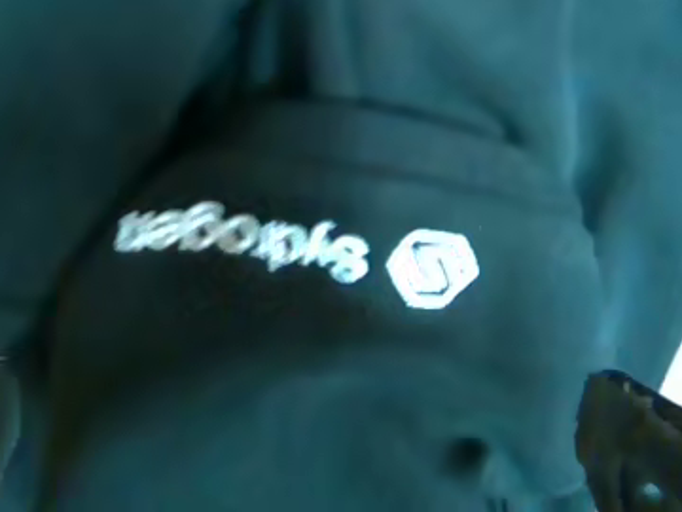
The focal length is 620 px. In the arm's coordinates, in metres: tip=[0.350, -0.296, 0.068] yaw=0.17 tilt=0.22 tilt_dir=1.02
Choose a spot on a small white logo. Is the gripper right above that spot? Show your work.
Small white logo: pixel (432, 264)
Where the gripper would land: (278, 312)
Error right in the picture ≈ 0.033 m
Error up in the picture ≈ 0.005 m
Picture right, in the arm's axes = (cos(yaw), sin(yaw)) = (cos(0.17), sin(0.17)) = (0.986, 0.169)
Picture up, in the arm's axes = (-sin(yaw), cos(yaw)) = (-0.169, 0.986)
Move = error right × picture right + error up × picture up = 0.033 × (0.986, 0.169) + 0.005 × (-0.169, 0.986) = (0.032, 0.011) m
Goal = tip + move = (0.350, -0.296) + (0.032, 0.011) = (0.382, -0.285) m
Distance to move = √(0.032² + 0.011²) = 0.034 m
Lined up (within 0.02 m)? 0.034 ≥ 0.02, so no
